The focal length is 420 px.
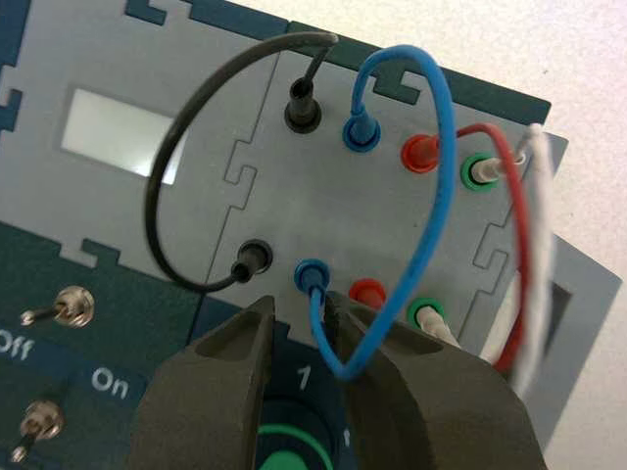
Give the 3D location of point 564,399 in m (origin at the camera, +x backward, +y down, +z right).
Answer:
(-0.166, 0.062, 0.095)

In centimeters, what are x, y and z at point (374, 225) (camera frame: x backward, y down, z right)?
(-16.0, -0.4, 2.3)

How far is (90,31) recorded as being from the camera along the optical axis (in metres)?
0.153

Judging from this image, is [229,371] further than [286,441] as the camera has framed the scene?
No

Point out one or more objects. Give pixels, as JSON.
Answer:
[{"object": "red wire", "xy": [523, 216]}, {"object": "blue wire", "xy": [443, 128]}, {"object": "black wire", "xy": [159, 166]}, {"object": "white wire", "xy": [543, 246]}]

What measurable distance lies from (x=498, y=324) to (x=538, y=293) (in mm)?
21

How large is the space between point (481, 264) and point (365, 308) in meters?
0.064

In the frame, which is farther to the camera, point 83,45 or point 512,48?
point 512,48

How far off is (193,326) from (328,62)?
11.5cm

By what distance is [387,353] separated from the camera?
0.295 feet

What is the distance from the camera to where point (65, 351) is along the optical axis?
0.165m

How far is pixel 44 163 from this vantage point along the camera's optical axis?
0.516 feet

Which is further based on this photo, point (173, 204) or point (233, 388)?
point (173, 204)

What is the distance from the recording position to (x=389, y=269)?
162mm

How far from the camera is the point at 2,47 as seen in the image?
0.153 m

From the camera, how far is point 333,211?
0.160 m

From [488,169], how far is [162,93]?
0.124 m

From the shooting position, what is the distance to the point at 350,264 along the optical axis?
0.530 ft
